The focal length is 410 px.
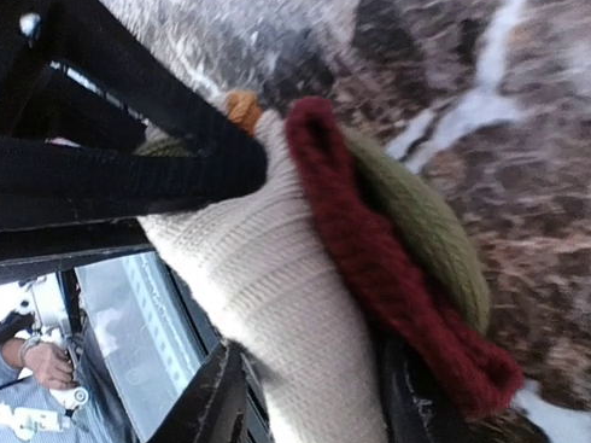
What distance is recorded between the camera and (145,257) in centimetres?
23.6

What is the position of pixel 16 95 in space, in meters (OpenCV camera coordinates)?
(-0.058, -0.025, 0.069)

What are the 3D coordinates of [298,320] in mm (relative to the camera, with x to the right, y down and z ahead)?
(1, 18, 76)

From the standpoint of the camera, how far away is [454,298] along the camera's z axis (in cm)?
7.3

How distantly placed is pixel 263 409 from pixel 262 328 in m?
0.111

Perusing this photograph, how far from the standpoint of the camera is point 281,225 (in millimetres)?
81

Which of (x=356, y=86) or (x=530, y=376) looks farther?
(x=356, y=86)

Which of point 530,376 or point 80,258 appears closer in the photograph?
point 530,376

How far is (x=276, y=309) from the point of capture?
3.00 inches

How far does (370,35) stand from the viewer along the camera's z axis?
81 millimetres

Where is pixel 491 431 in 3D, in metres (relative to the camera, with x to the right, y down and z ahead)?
(0.043, 0.047, 0.077)

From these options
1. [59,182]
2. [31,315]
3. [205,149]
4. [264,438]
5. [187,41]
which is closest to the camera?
[59,182]

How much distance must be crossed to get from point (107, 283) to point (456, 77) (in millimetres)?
378

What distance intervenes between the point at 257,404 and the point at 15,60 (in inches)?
6.30

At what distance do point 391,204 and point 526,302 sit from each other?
0.105 ft

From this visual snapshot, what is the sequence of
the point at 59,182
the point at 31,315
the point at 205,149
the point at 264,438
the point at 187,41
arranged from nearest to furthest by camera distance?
the point at 59,182
the point at 205,149
the point at 187,41
the point at 264,438
the point at 31,315

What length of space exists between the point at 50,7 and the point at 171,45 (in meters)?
0.097

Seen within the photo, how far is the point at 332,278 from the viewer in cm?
7.9

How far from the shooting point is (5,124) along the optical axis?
0.222 ft

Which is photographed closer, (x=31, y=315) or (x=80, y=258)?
(x=80, y=258)

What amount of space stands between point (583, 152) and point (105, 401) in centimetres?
100.4

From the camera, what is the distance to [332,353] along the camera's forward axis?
7.5 centimetres

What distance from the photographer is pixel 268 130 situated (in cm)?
9.5
